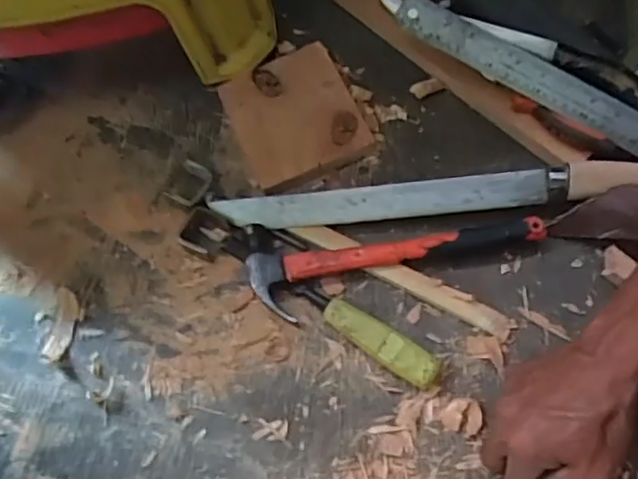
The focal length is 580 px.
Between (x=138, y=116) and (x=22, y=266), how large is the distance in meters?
0.184

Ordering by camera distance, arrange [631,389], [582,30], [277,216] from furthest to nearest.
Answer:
[582,30], [277,216], [631,389]

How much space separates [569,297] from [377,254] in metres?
0.175

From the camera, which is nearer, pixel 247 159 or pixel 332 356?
pixel 332 356

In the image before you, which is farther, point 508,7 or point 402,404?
point 508,7

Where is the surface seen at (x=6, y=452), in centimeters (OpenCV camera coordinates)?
(-25.9, 17.8, 49.8)

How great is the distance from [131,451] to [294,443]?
0.136 m

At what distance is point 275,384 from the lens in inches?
19.64

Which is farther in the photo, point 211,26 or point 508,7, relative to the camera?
point 508,7

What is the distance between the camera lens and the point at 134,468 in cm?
48.5

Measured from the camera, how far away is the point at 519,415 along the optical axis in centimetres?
38.8

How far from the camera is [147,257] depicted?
555mm

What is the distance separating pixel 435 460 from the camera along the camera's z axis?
1.523ft

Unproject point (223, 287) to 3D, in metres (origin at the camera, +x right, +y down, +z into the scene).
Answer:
(-0.086, 0.044, 0.537)

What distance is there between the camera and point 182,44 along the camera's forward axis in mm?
560

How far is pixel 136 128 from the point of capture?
0.606 metres

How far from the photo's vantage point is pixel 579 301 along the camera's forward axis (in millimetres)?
501

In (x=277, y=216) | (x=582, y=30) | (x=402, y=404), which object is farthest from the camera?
(x=582, y=30)

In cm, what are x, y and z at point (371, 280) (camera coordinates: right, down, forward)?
(4.8, 3.7, 52.4)

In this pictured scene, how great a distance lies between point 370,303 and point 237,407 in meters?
0.146

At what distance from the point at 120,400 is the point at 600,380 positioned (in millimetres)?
382

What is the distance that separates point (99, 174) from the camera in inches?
23.31

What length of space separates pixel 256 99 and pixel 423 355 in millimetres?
291
